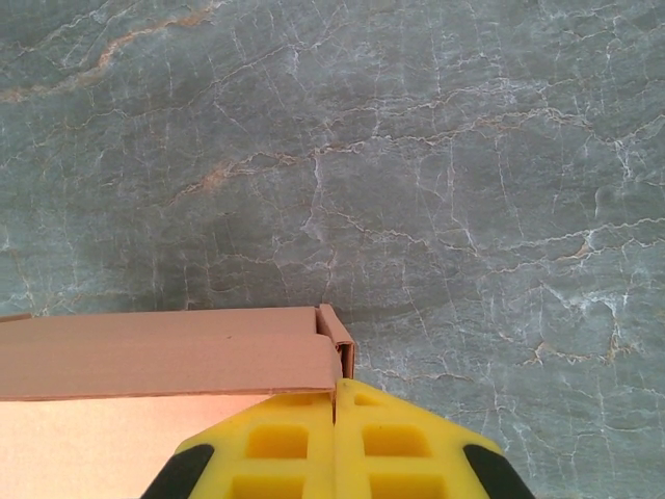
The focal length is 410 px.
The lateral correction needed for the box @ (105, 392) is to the left.
